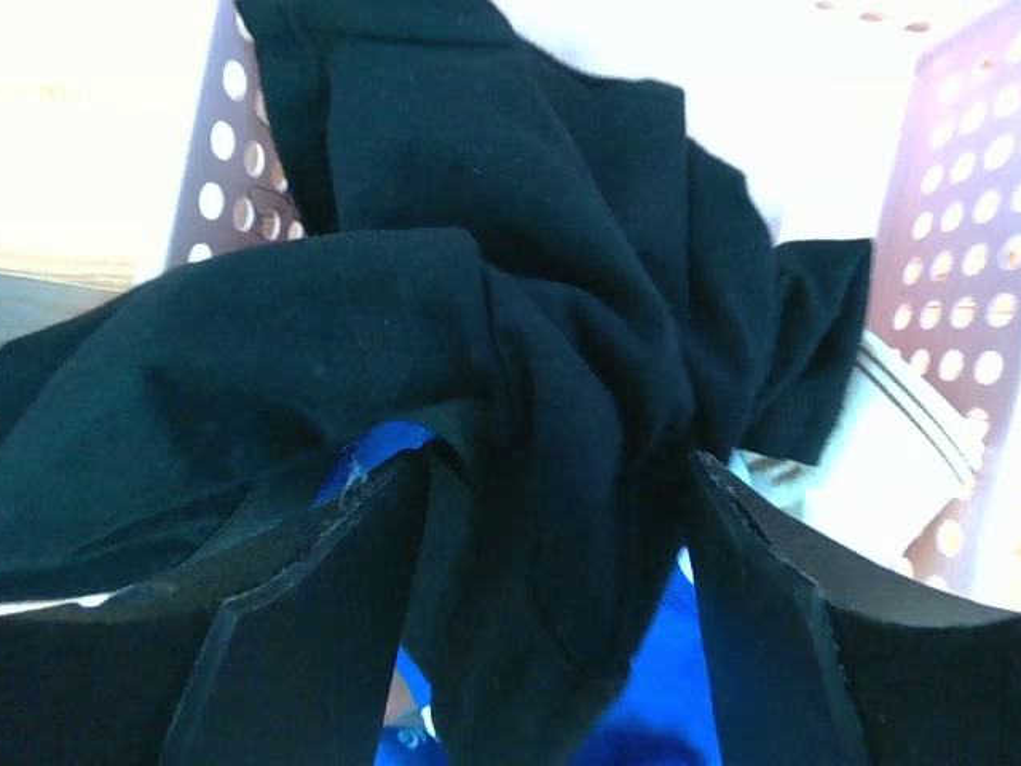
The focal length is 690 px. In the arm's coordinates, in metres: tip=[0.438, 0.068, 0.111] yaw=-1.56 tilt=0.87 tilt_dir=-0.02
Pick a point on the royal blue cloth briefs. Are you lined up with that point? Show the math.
Royal blue cloth briefs: pixel (662, 694)
Spot straight below the gripper: (555, 469)
Error right in the image ≈ 0.027 m
Error up in the image ≈ -0.060 m
Image right, in the arm's axes = (cos(yaw), sin(yaw)) = (cos(-1.56), sin(-1.56)) = (0.011, -1.000)
Image up, in the arm's axes = (-sin(yaw), cos(yaw)) = (1.000, 0.011)
Move = error right · image right + error up · image up = 0.027 · (0.011, -1.000) + (-0.060) · (1.000, 0.011) = (-0.060, -0.028) m
Target = tip + move = (0.438, 0.068) + (-0.060, -0.028) = (0.378, 0.040) m
Length of the move = √((-0.060)² + (-0.028)²) = 0.066 m
Lined up (within 0.02 m)? 0.066 ≥ 0.02, so no
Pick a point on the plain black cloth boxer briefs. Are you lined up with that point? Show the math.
Plain black cloth boxer briefs: pixel (551, 367)
Spot straight below the gripper: (555, 469)
Error right in the image ≈ 0.000 m
Error up in the image ≈ 0.021 m
Image right, in the arm's axes = (cos(yaw), sin(yaw)) = (cos(-1.56), sin(-1.56)) = (0.011, -1.000)
Image up, in the arm's axes = (-sin(yaw), cos(yaw)) = (1.000, 0.011)
Move = error right · image right + error up · image up = 0.000 · (0.011, -1.000) + 0.021 · (1.000, 0.011) = (0.021, 0.000) m
Target = tip + move = (0.438, 0.068) + (0.021, 0.000) = (0.459, 0.068) m
Length of the move = √(0.021² + 0.000²) = 0.021 m
Lined up (within 0.02 m)? 0.021 ≥ 0.02, so no
